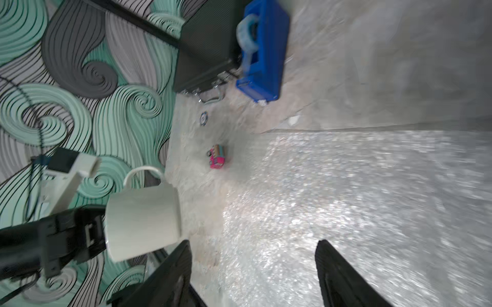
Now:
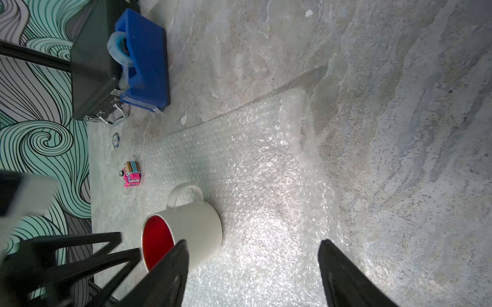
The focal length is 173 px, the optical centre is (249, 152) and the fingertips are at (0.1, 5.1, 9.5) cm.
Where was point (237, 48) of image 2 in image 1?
[404, 53]
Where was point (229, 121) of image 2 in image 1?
[371, 139]
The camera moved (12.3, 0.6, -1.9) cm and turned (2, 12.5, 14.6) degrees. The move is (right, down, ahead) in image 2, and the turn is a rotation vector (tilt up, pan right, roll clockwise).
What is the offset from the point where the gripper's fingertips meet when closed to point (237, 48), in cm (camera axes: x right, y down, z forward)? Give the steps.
Match in image 1: (404, 53)
Lens distortion: small
Corrected for the turn = (404, 53) rotated by (-2, -12.5, -14.6) degrees = (321, 47)
Shift in x = 321 − 237 = 84 px
Pixels from centre = 321 − 249 = 72 px
Depth = (focal length × move right − pixels from centre × move ahead) ÷ shift = (173 × 12.3 − 72 × (-1.9)) ÷ 84 = (2127.9 − (-136.8)) ÷ 84 = 2264.7 ÷ 84 = 27.0 cm
Right of the camera ≈ -1.9 cm
Down from the camera ≈ -15.1 cm
Offset = (right, down, depth) − fingertips = (-1.9, -15.1, 27.0) − (0.1, 5.1, 9.5) = (-2.0, -20.2, 17.5) cm
Between the fingers? no
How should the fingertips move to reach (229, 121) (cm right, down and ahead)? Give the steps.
Match in image 1: (371, 139)
Lens distortion: small
Corrected for the turn = (371, 139) rotated by (-2, -12.5, -14.6) degrees = (316, 124)
Shift in x = 316 − 229 = 87 px
Pixels from centre = 316 − 249 = 67 px
Depth = (focal length × move right − pixels from centre × move ahead) ÷ shift = (173 × 12.3 − 67 × (-1.9)) ÷ 87 = (2127.9 − (-127.3)) ÷ 87 = 2255.2 ÷ 87 = 25.9 cm
Right of the camera ≈ -3.0 cm
Down from the camera ≈ -4.3 cm
Offset = (right, down, depth) − fingertips = (-3.0, -4.3, 25.9) − (0.1, 5.1, 9.5) = (-3.1, -9.4, 16.4) cm
Between the fingers? no
